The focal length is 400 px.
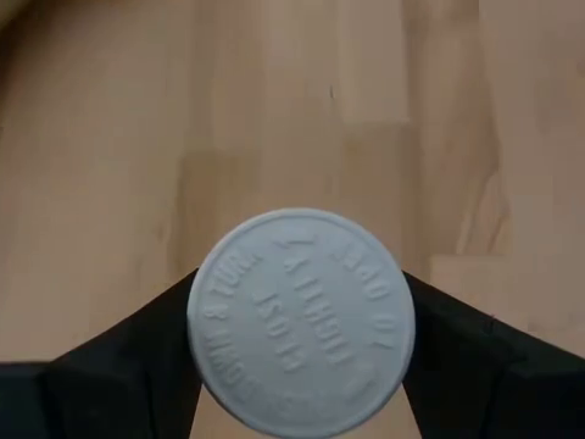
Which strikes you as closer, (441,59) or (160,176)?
(160,176)

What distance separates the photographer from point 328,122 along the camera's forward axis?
0.237 meters

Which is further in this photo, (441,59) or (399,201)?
(441,59)

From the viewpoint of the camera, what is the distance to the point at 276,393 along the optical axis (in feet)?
0.235

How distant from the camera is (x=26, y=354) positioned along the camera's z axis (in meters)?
0.192

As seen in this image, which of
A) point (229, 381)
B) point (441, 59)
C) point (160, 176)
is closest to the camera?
point (229, 381)

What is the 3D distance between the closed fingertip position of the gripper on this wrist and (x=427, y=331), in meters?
0.036

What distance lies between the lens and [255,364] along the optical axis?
0.072 meters

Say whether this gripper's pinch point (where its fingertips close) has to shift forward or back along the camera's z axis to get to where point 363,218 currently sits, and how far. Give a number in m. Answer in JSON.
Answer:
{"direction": "forward", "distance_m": 0.113}

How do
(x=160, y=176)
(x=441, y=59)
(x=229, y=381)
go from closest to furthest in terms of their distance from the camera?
1. (x=229, y=381)
2. (x=160, y=176)
3. (x=441, y=59)

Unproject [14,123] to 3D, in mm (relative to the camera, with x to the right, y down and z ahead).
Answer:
(-166, -57, 224)

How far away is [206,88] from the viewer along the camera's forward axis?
238mm

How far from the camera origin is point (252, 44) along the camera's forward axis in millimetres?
248

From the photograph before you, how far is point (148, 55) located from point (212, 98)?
0.051 metres

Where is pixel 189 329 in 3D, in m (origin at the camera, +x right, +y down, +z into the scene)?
(-0.020, 0.021, 0.075)

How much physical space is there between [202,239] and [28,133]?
0.124m

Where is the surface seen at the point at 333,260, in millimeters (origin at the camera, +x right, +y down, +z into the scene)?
(8, 8, 76)

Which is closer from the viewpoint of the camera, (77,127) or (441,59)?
(77,127)

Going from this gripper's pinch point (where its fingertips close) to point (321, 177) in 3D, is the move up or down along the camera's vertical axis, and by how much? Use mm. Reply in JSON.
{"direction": "up", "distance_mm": 44}

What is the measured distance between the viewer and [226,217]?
21.8 centimetres

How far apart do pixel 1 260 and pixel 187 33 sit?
173mm

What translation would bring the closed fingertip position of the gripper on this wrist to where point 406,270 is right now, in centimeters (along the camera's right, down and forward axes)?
(5.8, 0.7, 10.8)

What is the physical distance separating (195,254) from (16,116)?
0.139 m

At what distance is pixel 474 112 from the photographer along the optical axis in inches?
9.66

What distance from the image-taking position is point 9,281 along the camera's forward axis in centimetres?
20.1

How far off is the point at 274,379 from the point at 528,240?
8.09 inches

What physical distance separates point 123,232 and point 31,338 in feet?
0.234
